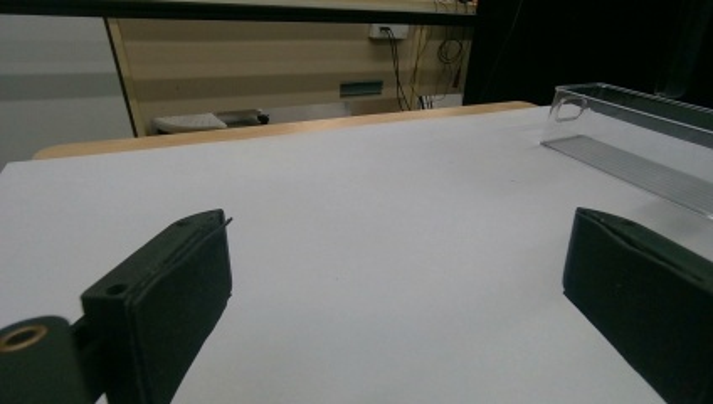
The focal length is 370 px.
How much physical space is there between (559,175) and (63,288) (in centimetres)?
43.9

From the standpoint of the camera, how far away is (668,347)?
2.74 inches

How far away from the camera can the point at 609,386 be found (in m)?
0.181

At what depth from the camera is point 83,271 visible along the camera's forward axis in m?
0.223

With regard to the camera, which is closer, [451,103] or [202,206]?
[202,206]

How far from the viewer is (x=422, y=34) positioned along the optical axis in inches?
63.85

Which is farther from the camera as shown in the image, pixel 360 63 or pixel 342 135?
pixel 360 63

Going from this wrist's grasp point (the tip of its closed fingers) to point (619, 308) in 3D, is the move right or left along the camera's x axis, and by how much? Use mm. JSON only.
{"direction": "right", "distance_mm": 48}

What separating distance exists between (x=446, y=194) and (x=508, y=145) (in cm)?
17.9

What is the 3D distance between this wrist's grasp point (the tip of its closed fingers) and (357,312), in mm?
113

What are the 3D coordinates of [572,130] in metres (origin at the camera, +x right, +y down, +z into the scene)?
(0.256, -0.085, 0.432)

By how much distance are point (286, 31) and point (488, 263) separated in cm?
134.7

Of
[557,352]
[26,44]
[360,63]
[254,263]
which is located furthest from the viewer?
[360,63]

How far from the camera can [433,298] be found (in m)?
0.225

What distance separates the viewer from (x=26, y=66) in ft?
3.501

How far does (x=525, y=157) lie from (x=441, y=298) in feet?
0.924

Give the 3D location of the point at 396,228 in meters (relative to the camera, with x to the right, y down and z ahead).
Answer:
(0.030, 0.021, 0.289)

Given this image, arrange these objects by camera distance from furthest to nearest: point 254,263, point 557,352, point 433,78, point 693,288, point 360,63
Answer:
point 433,78
point 360,63
point 254,263
point 557,352
point 693,288

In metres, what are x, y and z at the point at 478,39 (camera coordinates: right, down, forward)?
(0.480, -0.646, 1.445)

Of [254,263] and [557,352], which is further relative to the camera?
[254,263]

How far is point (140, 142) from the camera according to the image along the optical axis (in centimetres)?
44.4

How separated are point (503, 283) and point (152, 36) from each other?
4.460 feet

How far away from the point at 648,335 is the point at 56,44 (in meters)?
1.467

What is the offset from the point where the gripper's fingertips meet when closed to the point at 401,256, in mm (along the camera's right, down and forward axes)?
(21, 31, 145)

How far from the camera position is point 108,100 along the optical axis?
3.933ft

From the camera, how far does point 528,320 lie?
0.214 metres

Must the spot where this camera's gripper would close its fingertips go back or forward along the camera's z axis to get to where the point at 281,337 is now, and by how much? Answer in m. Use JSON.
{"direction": "forward", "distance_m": 0.079}
